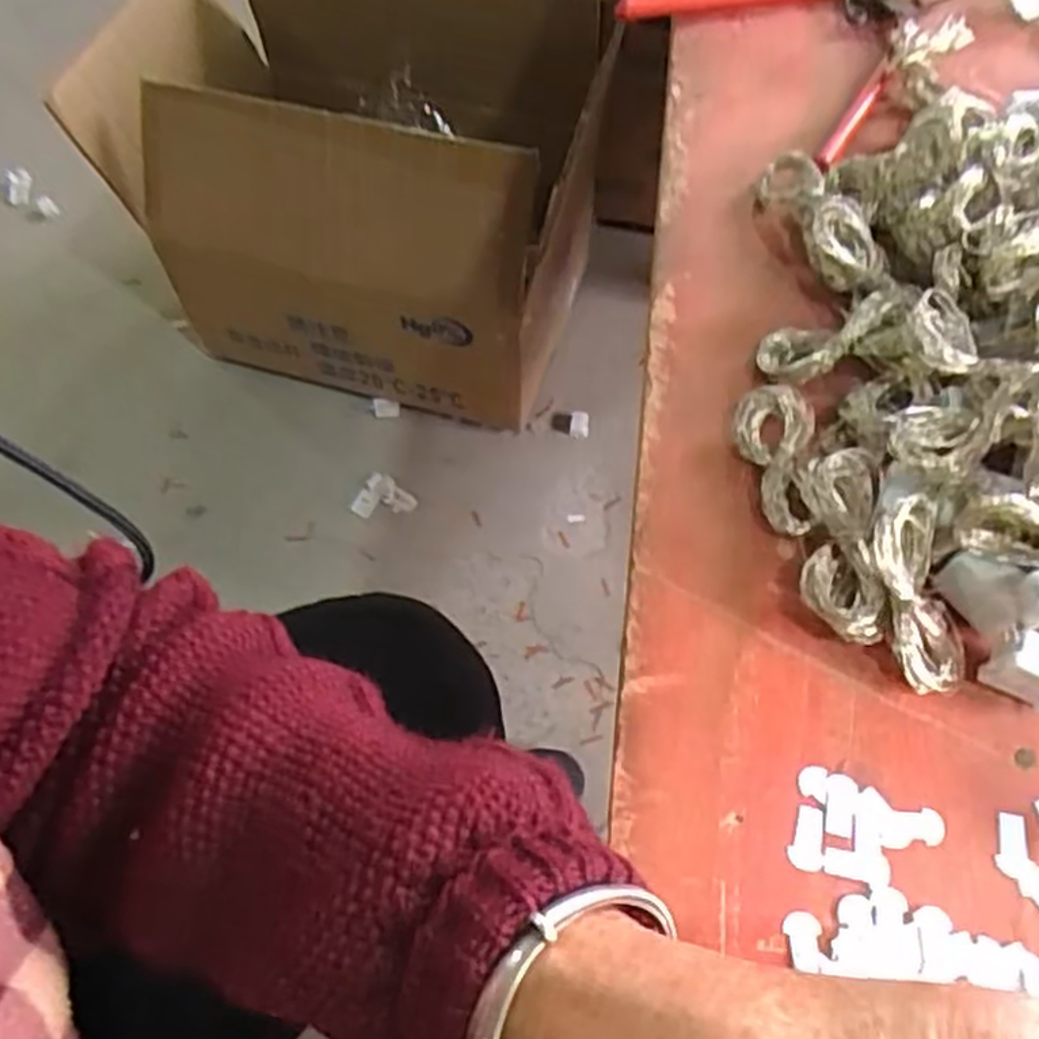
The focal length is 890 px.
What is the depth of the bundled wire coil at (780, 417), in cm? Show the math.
Edges: (764, 384), (764, 468)
Real size ≈ 2.9 cm
Size in pixels = 468 - 384 = 84 px
Depth = focal length · real size / size in pixels = 890 · 2.9 / 84 = 30.7 cm
